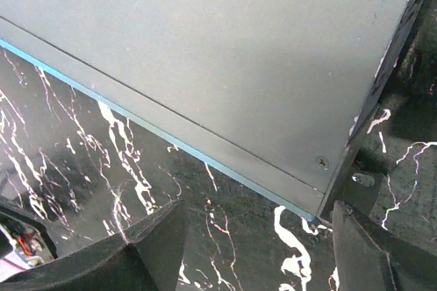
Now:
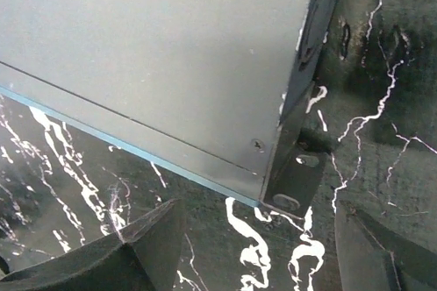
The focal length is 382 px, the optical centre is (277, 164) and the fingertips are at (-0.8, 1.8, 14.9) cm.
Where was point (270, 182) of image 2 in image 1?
[329, 198]
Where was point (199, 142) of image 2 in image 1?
[262, 152]
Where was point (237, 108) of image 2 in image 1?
[306, 125]
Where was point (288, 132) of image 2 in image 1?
[351, 152]
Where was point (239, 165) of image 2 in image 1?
[299, 179]
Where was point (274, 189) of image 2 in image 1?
[331, 205]
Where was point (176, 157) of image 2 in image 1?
[235, 163]
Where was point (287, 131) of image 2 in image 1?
[351, 151]
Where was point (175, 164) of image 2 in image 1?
[233, 170]
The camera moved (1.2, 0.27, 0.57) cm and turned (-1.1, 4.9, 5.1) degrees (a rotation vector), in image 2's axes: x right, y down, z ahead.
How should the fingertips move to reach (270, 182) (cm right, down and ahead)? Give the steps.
Match in image 1: (329, 198)
Lens distortion: small
Without the rotation = (329, 198) rotated by (1.1, -4.9, -5.1) degrees = (298, 187)
Parallax in x = 298 - 270 = 28 px
Pixels from centre = 298 - 277 = 21 px
Depth = (focal length * move right - pixels from centre * move ahead) / parallax = (382 * 1.2 - 21 * 0.57) / 28 = (458.4 - 11.97) / 28 = 446.43 / 28 = 15.9 cm
Right of the camera = (x - centre x) * depth / focal length = (270 - 277) * 15.9 / 382 = -0.3 cm
Down from the camera = (y - centre y) * depth / focal length = (182 - 164) * 15.9 / 382 = 0.7 cm
Offset = (right, down, depth) - fingertips = (-0.3, 0.7, 15.9) - (-0.8, 1.8, 14.9) = (0.5, -1.1, 1.0) cm
If I closed now, would that point be between the fingertips? maybe
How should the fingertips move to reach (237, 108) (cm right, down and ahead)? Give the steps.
Match in image 1: (306, 125)
Lens distortion: small
Without the rotation = (306, 125) rotated by (1.1, -4.9, -5.1) degrees = (269, 117)
Parallax in x = 269 - 237 = 32 px
Pixels from centre = 269 - 277 = -8 px
Depth = (focal length * move right - pixels from centre * move ahead) / parallax = (382 * 1.2 - (-8) * 0.57) / 32 = (458.4 - (-4.56)) / 32 = 462.96 / 32 = 14.5 cm
Right of the camera = (x - centre x) * depth / focal length = (237 - 277) * 14.5 / 382 = -1.5 cm
Down from the camera = (y - centre y) * depth / focal length = (108 - 164) * 14.5 / 382 = -2.1 cm
Offset = (right, down, depth) - fingertips = (-1.5, -2.1, 14.5) - (-0.8, 1.8, 14.9) = (-0.7, -3.9, -0.4) cm
If I closed now, would that point be between the fingertips? no
